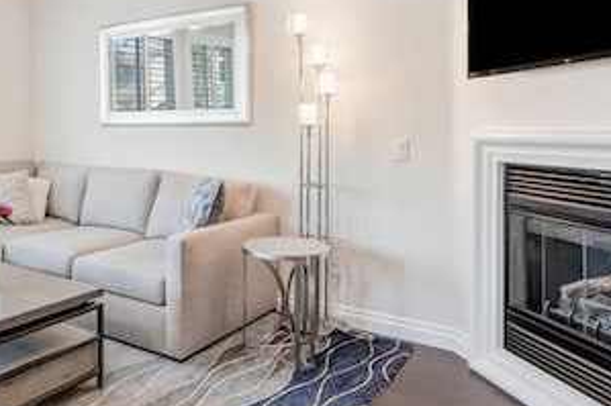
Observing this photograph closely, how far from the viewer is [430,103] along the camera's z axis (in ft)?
10.6

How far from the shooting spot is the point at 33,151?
15.4 feet

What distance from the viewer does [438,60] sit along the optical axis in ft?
10.4

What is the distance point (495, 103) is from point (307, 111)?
94cm

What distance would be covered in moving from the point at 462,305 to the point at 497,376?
440mm

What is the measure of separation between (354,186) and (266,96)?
820 millimetres

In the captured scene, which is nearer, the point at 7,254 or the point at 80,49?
the point at 7,254

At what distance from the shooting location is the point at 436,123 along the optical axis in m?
3.23

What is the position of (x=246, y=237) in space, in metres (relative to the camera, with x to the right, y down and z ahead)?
(-0.37, 0.20, 3.27)

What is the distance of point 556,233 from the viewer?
2763mm

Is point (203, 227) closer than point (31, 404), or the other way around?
point (31, 404)

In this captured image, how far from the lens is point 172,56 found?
12.8ft

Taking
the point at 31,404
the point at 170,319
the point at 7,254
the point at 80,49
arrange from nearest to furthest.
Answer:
1. the point at 31,404
2. the point at 170,319
3. the point at 7,254
4. the point at 80,49

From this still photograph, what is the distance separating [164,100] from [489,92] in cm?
222

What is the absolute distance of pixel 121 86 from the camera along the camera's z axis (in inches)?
163

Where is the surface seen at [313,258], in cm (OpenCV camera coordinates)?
(1, 27, 287)

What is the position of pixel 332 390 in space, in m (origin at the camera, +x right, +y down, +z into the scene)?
(0.08, 0.84, 2.69)

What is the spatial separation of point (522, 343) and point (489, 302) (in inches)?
8.4

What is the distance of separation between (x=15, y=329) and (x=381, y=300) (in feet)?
6.94

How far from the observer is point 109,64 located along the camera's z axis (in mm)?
4174

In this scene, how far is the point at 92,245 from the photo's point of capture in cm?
327

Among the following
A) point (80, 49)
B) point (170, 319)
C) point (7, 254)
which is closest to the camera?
point (170, 319)

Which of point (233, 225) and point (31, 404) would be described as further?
point (233, 225)
